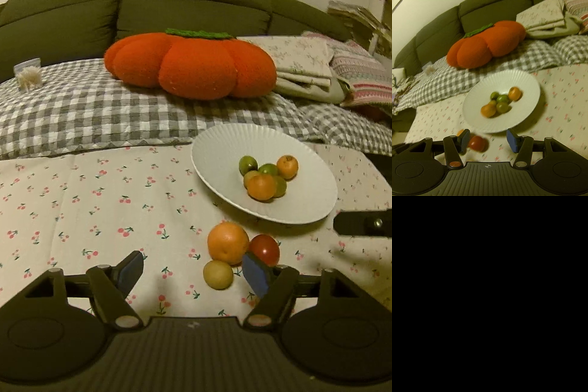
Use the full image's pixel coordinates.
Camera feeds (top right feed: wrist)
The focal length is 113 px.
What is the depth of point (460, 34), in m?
0.770
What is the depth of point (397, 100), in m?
0.731
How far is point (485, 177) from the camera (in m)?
0.047
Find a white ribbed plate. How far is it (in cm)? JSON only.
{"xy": [526, 81], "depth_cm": 28.6}
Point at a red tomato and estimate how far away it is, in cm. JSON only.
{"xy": [477, 143], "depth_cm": 23.2}
